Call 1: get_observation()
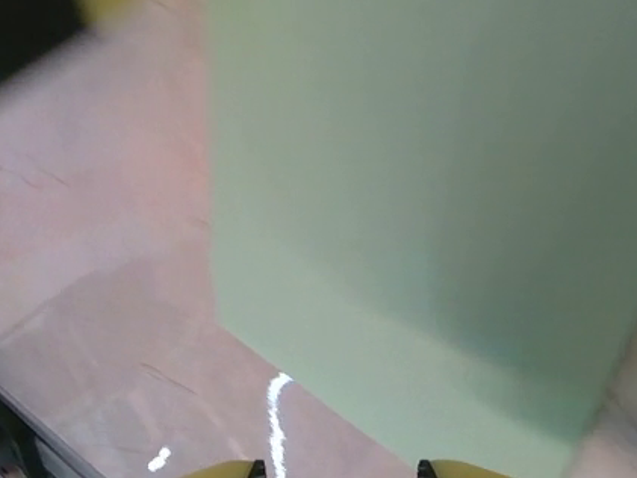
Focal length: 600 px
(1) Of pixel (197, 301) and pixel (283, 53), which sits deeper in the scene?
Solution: Pixel (197, 301)
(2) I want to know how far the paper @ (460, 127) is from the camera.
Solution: Roughly 9.4cm
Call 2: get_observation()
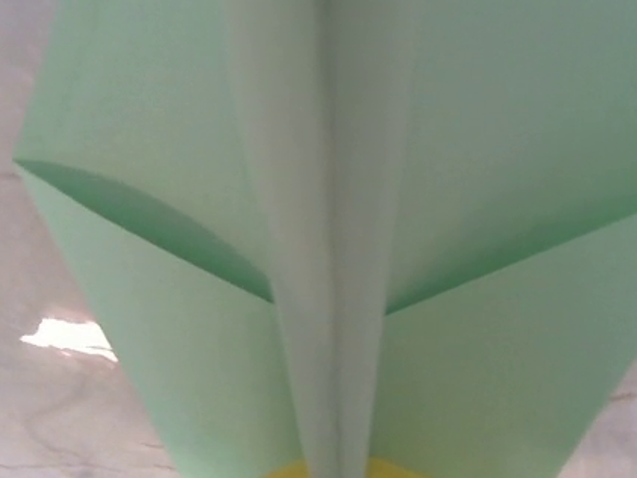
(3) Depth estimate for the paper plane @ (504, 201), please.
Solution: Roughly 8.5cm
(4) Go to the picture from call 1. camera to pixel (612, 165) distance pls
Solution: Roughly 8.0cm
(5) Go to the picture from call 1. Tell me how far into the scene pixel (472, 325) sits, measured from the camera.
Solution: Roughly 10.5cm
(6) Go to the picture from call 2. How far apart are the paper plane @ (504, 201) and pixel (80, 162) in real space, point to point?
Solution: Roughly 6.1cm
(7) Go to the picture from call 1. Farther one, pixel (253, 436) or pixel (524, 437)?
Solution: Pixel (253, 436)
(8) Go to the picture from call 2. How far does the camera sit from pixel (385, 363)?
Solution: Roughly 9.4cm
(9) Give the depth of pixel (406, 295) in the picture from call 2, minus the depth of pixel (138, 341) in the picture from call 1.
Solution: -11.0cm
